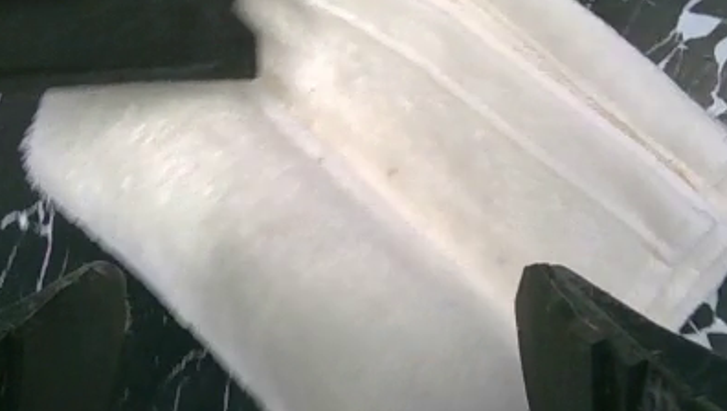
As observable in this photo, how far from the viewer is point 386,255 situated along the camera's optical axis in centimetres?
20.1

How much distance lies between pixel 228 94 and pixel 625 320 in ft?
0.424

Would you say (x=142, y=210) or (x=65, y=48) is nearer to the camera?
(x=65, y=48)

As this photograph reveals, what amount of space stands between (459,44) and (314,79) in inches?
1.57

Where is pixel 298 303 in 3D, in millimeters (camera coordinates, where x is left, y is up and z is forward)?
(16, -24, 200)

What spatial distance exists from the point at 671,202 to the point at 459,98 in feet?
0.187

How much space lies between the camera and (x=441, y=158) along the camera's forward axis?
8.05 inches

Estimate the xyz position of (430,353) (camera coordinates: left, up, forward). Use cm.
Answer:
(-1.6, -3.6, 19.6)

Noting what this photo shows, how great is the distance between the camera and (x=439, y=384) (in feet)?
0.641

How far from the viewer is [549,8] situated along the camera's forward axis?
0.197 metres

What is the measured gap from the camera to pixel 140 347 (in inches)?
10.29

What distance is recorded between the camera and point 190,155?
0.202 m

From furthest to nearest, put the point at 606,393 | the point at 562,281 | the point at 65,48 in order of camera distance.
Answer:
the point at 65,48 → the point at 562,281 → the point at 606,393

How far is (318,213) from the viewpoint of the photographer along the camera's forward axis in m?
0.200

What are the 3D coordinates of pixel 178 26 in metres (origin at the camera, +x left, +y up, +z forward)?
(0.043, 0.041, 0.183)

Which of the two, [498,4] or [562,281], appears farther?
[498,4]

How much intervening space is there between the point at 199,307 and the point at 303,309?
2.7 cm

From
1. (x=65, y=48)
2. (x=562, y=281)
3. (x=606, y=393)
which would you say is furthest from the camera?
(x=65, y=48)

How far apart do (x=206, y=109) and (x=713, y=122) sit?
4.90 inches

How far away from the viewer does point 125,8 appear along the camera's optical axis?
17.7 cm

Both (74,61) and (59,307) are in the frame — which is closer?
(59,307)

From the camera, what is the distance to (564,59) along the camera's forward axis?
0.196 m
